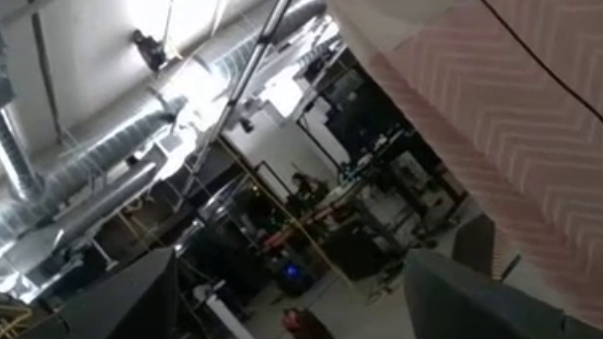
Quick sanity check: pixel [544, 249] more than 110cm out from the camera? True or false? true
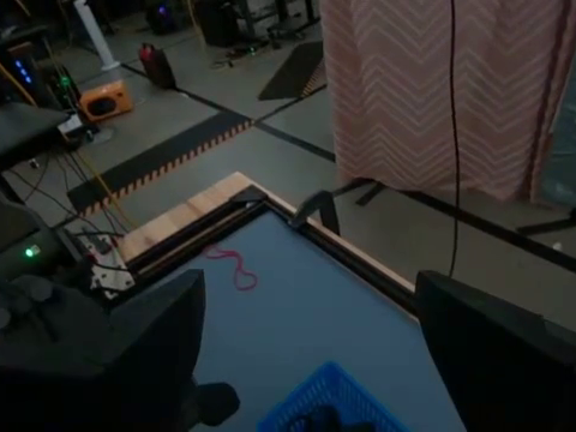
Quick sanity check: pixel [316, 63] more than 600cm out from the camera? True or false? false
